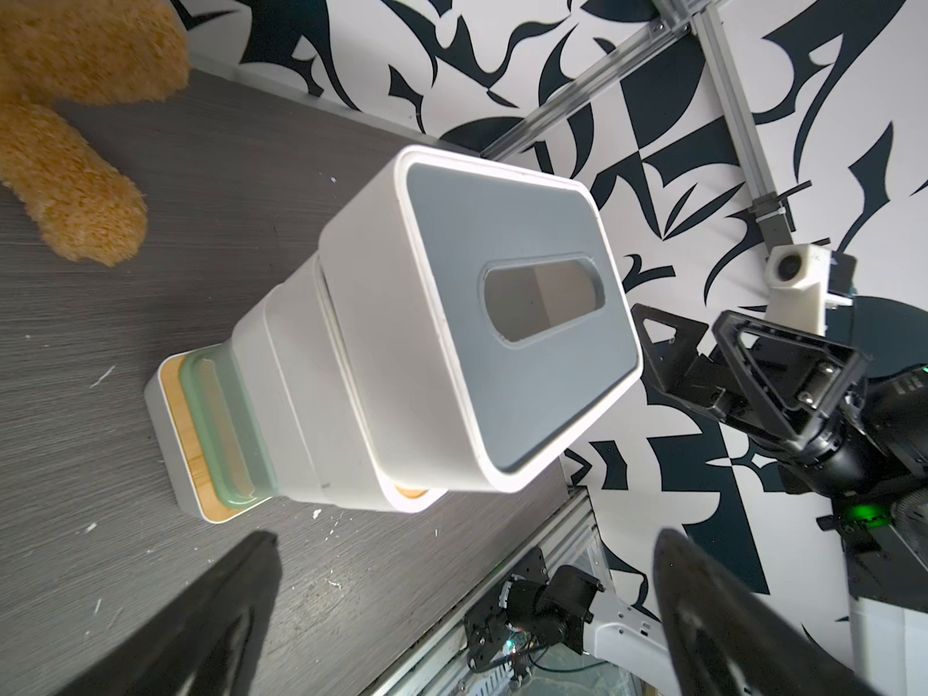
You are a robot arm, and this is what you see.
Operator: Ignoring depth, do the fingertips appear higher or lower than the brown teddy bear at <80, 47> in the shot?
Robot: Lower
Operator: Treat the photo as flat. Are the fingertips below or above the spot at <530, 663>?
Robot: Above
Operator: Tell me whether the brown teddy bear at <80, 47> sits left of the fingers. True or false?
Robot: True
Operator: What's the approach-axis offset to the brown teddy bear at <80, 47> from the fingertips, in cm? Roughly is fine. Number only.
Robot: 28
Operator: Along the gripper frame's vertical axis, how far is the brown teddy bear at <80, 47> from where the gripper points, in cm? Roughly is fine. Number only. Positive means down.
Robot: -14
